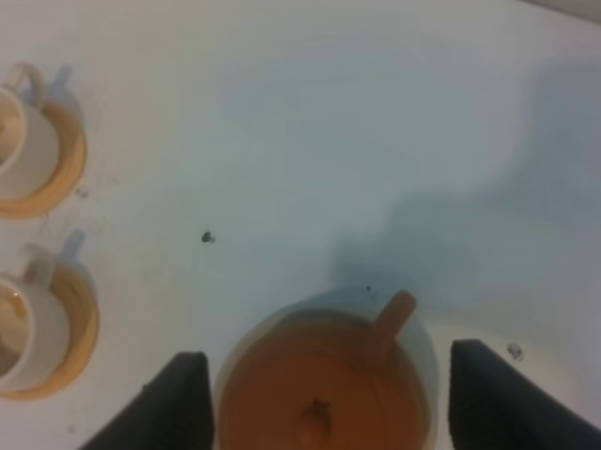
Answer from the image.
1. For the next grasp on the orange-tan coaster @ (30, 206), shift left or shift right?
left
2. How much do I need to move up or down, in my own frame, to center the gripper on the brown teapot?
down by 3.4 in
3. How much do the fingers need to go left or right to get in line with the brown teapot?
right by 0.3 in
